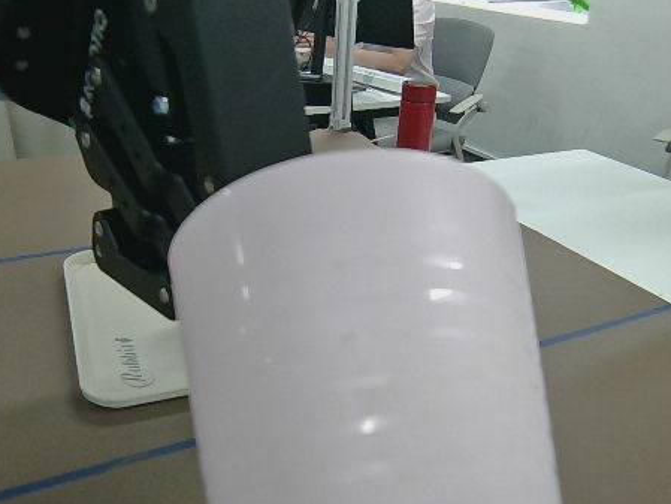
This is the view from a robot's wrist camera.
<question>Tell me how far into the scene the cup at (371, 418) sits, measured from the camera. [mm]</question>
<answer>116 millimeters.</answer>
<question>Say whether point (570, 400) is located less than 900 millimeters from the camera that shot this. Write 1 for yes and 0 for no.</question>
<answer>1</answer>
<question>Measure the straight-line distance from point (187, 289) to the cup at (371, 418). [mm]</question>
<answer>48 millimeters.</answer>
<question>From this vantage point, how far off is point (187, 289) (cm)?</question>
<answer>14.0 centimeters.</answer>
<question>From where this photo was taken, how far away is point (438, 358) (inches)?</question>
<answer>4.7 inches.</answer>
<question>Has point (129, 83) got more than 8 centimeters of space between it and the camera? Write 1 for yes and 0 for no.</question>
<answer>1</answer>
